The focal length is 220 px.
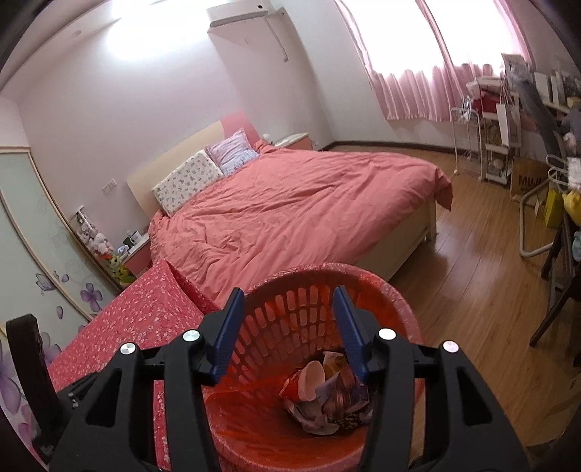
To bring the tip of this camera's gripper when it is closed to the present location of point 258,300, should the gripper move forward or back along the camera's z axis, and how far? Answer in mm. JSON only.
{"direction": "forward", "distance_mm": 193}

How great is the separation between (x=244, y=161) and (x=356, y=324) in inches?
86.61

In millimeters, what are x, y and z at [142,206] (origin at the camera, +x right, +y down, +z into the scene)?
(-1501, -312, 1887)

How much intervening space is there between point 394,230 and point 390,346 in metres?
0.849

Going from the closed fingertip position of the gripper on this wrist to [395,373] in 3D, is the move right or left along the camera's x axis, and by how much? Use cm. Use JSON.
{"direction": "right", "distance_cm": 3.2}

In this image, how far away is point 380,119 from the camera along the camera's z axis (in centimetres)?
214.3

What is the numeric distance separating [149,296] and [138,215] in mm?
2066

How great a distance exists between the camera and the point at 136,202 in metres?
1.917

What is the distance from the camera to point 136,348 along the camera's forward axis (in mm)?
60

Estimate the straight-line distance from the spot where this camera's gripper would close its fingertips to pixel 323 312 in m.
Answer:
0.239

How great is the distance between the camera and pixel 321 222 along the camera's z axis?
31.94 inches

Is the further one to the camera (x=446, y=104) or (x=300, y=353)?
(x=446, y=104)

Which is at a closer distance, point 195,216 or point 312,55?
point 195,216

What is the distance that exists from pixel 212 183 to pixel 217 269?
1.416 metres

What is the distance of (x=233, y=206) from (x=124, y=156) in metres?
1.532

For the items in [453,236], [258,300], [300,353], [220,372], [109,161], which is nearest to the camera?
[220,372]

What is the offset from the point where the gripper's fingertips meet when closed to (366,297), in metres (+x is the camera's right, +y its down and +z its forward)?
(0.092, 0.038, 0.130)

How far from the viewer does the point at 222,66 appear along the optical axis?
6.239 ft

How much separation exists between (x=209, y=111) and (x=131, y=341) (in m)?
2.395

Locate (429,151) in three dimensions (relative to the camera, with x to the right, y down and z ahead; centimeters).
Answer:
(142.1, -87.7, 186.7)

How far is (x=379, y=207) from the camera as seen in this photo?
2.479ft

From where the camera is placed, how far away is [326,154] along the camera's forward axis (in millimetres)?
1458

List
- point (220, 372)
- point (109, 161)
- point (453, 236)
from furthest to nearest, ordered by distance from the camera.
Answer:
point (109, 161), point (453, 236), point (220, 372)

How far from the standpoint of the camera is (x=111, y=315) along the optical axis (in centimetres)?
41.2

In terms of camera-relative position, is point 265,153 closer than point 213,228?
No

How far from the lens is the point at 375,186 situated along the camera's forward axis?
2.803ft

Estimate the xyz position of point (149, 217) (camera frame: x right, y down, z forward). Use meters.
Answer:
(-1.448, -0.204, 1.946)
